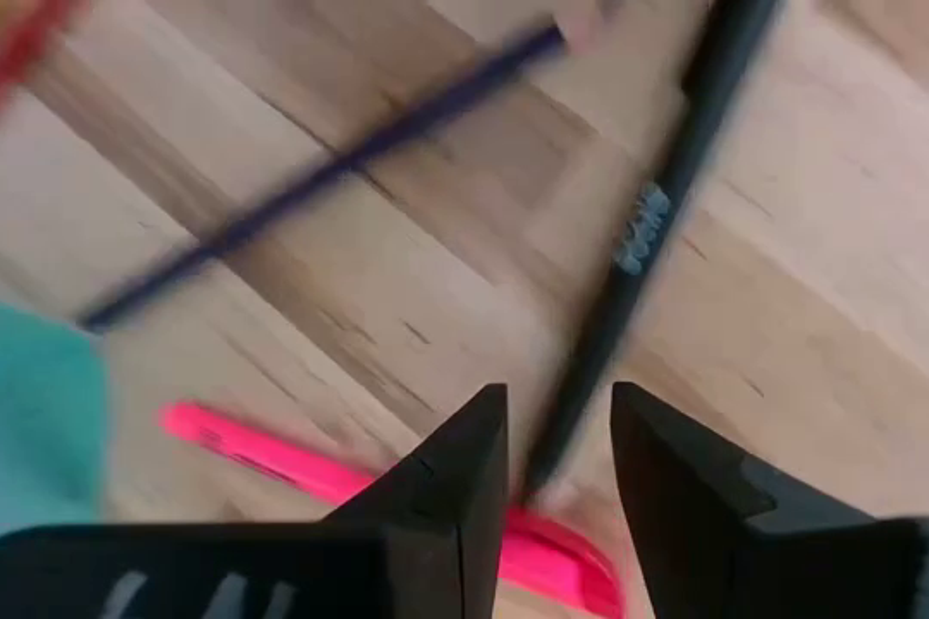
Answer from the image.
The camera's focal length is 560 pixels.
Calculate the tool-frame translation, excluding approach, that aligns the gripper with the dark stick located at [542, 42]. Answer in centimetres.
0.4 left; 6.9 up
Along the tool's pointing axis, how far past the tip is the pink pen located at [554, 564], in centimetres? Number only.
0.6
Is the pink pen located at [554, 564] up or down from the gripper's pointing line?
down
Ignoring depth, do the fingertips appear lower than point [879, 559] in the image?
No
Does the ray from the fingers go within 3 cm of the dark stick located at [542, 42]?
No
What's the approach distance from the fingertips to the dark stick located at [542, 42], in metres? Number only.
0.044
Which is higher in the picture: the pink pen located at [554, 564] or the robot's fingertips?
The robot's fingertips
